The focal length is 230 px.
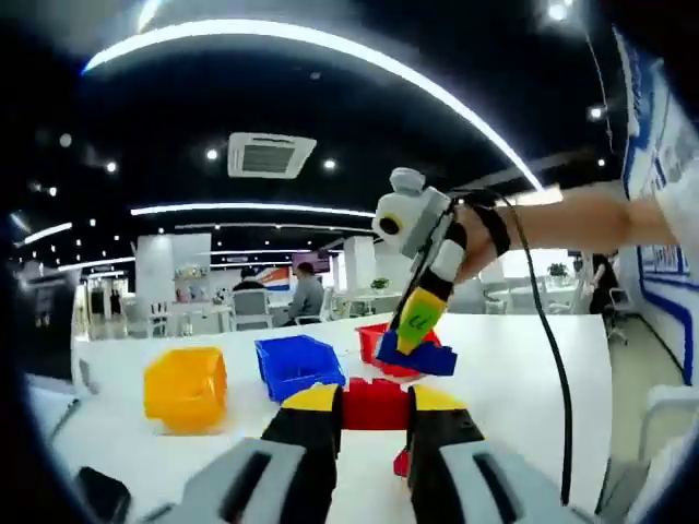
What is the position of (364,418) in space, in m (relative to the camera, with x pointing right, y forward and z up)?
(-0.001, 0.095, -0.064)

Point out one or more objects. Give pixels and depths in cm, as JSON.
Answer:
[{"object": "blue block", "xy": [419, 357], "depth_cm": 16.8}, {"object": "red block", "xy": [375, 403], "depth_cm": 9.7}]

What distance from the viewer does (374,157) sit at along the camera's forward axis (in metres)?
2.988

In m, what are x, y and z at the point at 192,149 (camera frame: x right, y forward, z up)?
(-2.057, 1.803, 1.579)

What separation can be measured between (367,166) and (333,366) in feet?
11.265

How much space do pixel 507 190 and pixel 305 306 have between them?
445.4 centimetres

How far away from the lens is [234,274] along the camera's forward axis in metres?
5.067

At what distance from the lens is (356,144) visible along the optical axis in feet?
8.568

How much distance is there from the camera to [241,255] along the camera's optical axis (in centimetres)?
515.7

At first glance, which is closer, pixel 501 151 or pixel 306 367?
pixel 306 367

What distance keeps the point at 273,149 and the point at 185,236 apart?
2.575 m

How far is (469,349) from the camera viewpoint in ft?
1.662

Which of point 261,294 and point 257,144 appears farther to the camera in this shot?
point 261,294

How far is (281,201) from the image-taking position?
3881 millimetres

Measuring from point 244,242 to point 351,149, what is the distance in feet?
12.737

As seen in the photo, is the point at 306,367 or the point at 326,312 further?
the point at 326,312

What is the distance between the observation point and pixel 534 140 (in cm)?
220.7

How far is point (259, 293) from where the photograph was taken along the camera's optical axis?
2467mm
